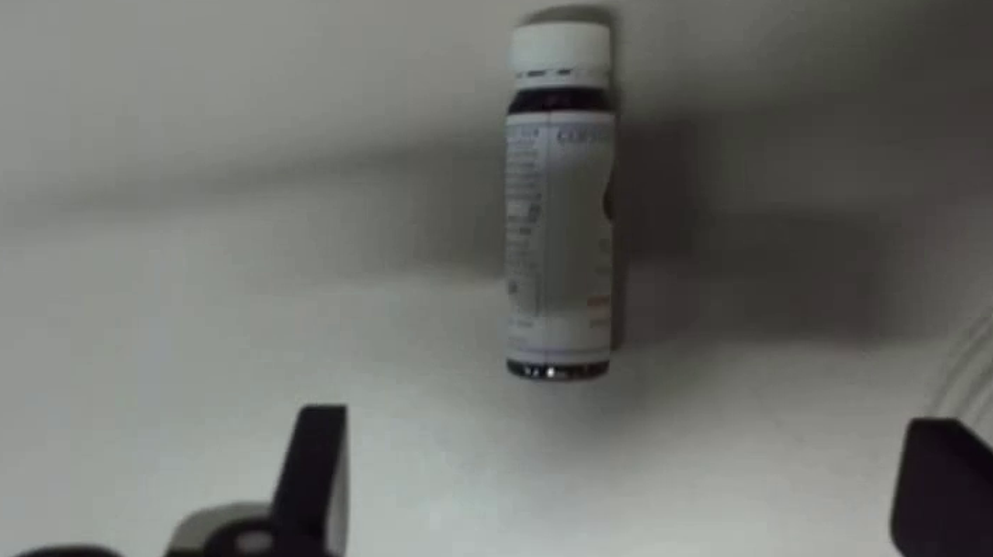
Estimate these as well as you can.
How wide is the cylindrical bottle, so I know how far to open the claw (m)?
0.025 metres

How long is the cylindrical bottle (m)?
0.087 metres

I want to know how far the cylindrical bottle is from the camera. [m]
0.236 metres

